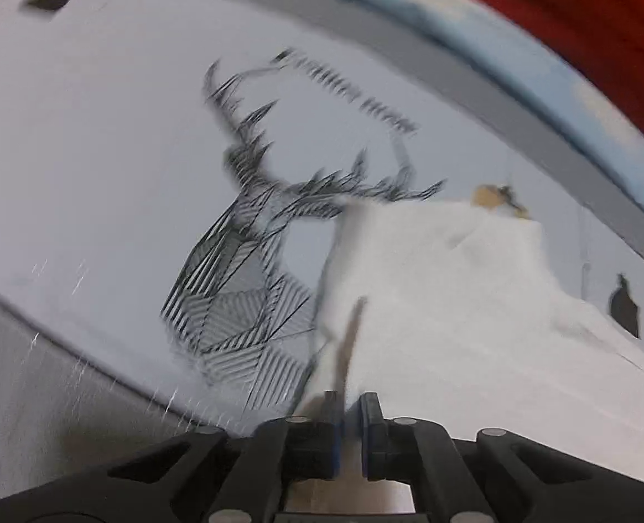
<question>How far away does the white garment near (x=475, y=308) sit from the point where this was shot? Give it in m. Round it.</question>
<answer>0.24 meters</answer>
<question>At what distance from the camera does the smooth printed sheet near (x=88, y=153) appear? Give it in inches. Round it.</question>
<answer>8 inches</answer>
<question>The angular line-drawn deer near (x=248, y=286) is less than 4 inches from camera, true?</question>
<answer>No</answer>
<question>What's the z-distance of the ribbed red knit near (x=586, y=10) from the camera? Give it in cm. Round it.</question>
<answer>41 centimeters</answer>
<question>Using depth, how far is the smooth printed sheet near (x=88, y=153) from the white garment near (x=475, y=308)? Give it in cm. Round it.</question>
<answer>26 centimeters</answer>
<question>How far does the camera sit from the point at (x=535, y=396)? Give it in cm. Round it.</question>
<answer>24 centimeters</answer>
